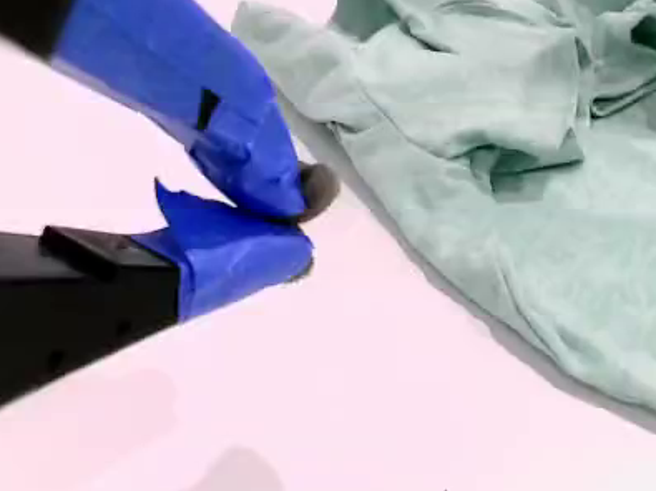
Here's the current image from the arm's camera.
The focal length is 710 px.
How far is the surface at 467,347 away from the surface at 472,450 (cm)? -> 3.0 cm.
What's the camera depth reading for the surface at 523,480 (cm)? -> 13.0 cm.
what's the real distance the surface at 500,392 to the surface at 523,480
Answer in cm. -> 2.2 cm.
Determine whether the surface at 472,450 is positioned farther from the camera than the surface at 467,347. -> No.
Guess how far the surface at 435,428 is from the lens. Answer in cm. -> 14.2 cm.
camera to the surface at 427,385 distance pls
Answer in cm. -> 15.2 cm.
Depth to the surface at 90,473, please. Answer in cm. -> 14.3 cm.
Find the distance between the surface at 500,392 and the camera. Answer in cm. -> 14.8 cm.
